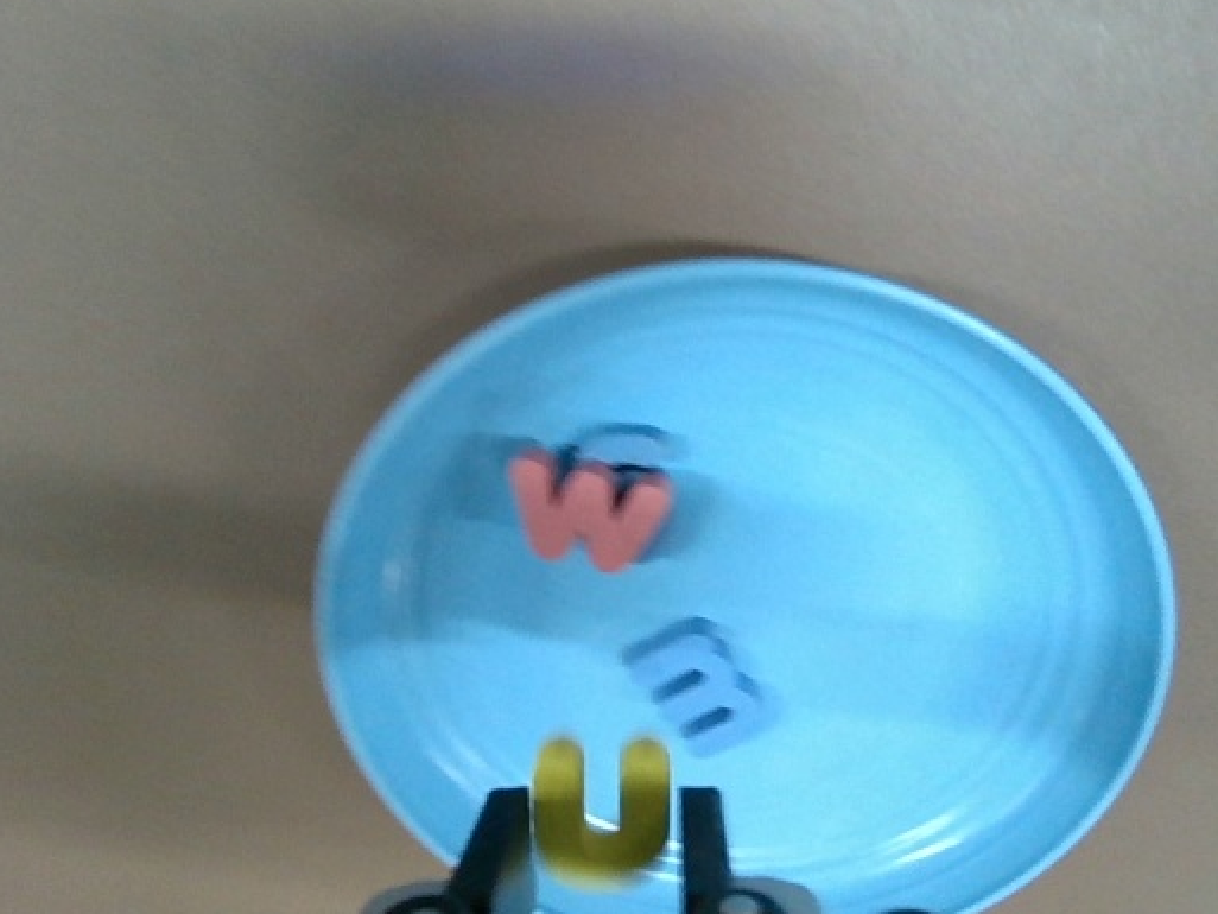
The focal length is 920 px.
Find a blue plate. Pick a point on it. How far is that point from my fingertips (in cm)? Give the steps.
Where the fingertips would meet: at (604, 834), depth ≈ 16.4 cm
Blue plate: at (946, 544), depth ≈ 21.7 cm
Forward = object depth - fingertip depth = 21.7 - 16.4 = 5.3 cm
Right of the fingertips ≈ 7.7 cm
Down from the fingertips ≈ -4.9 cm
Total distance = √(forward² + right² + down²) = √(5.3² + 7.7² + (-4.9)²) = 10.6 cm
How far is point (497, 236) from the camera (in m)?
0.197
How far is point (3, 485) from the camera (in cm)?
23.3
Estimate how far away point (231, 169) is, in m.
0.194
